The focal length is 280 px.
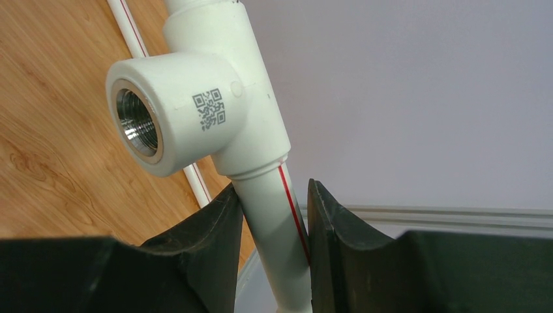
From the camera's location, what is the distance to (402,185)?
0.57 metres

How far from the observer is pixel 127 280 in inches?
1.59

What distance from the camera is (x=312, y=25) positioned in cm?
45.5

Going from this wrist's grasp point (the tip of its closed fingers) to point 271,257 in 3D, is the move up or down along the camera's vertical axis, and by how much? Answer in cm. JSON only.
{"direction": "down", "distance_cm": 2.8}

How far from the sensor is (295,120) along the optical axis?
59.4cm

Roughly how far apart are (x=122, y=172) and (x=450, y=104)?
52.7cm

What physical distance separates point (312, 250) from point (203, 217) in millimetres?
47

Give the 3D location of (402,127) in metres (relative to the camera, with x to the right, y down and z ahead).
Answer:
(0.227, -0.049, 0.493)

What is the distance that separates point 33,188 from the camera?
355mm

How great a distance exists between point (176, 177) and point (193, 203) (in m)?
0.06

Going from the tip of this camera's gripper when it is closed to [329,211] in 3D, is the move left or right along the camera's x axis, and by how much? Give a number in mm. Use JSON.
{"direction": "right", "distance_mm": 26}

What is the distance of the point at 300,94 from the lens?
0.55 meters

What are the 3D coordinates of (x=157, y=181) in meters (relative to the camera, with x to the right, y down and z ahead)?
(-0.202, 0.046, 0.484)

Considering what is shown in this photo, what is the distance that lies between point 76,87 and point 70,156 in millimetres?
101

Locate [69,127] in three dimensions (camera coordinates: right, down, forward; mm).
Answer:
(-288, -39, 390)

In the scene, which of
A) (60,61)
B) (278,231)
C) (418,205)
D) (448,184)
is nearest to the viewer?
(278,231)

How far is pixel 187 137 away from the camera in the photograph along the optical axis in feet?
0.28

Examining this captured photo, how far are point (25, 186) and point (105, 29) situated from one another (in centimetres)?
25.8

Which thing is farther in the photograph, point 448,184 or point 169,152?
point 448,184

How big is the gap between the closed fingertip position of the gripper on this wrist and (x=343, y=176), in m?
0.51

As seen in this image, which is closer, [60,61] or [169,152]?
[169,152]

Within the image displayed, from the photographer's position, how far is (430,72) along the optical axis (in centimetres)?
41.9

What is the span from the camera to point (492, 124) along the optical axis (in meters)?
0.42

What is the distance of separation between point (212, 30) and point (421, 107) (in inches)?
17.60

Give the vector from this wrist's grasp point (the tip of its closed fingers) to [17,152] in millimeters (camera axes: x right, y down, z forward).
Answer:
(-315, -21, 197)

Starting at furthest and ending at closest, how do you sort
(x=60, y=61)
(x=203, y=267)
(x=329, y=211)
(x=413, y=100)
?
(x=413, y=100)
(x=60, y=61)
(x=329, y=211)
(x=203, y=267)

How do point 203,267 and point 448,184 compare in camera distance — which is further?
point 448,184
